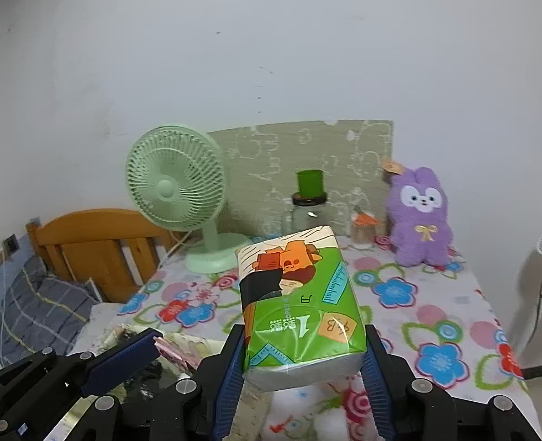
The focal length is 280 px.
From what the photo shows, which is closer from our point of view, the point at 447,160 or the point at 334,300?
the point at 334,300

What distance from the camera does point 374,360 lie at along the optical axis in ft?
0.278

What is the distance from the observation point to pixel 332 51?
53.8cm

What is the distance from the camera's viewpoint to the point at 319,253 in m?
0.130

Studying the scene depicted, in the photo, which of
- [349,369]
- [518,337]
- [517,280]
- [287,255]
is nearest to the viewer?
[349,369]

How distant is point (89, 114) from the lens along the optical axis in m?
0.735

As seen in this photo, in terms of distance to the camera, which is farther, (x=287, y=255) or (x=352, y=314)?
(x=287, y=255)

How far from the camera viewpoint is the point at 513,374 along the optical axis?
0.750 feet

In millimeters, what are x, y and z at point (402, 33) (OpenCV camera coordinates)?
(269, -432, 476)

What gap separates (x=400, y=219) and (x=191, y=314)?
45.2cm

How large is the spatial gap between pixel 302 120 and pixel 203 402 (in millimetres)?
626

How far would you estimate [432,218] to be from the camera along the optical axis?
1.647 ft

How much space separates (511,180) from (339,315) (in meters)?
0.723

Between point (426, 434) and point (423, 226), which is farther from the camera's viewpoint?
point (423, 226)

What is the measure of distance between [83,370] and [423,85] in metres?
0.700

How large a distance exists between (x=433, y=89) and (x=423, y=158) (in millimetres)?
170

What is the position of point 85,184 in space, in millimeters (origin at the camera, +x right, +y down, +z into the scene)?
(-663, -151, 839)

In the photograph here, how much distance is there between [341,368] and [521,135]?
0.744 metres

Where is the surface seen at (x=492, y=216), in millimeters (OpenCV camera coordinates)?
(566, -33, 561)

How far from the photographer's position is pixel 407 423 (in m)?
0.055

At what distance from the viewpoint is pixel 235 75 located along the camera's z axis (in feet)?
2.001

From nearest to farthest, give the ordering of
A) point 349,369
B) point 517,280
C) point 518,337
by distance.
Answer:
1. point 349,369
2. point 517,280
3. point 518,337

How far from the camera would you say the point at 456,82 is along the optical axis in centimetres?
48.2
